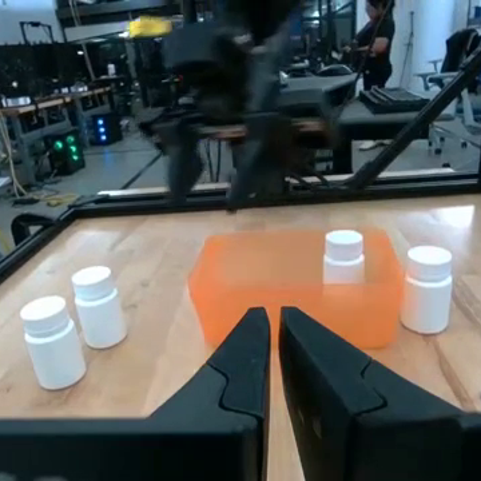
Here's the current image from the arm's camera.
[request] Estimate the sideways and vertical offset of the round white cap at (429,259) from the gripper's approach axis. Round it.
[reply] It's 6 inches right and 3 inches down in the gripper's frame.
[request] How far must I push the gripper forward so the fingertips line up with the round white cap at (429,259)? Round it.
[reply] 10 inches or so.
